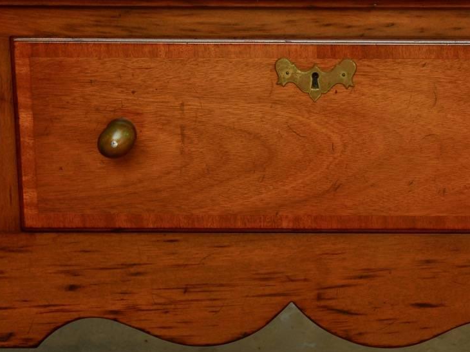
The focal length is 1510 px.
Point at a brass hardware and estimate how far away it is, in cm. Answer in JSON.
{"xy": [315, 76], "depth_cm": 162.7}
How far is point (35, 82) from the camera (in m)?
1.628
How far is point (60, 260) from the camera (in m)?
1.687
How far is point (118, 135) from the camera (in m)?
1.611
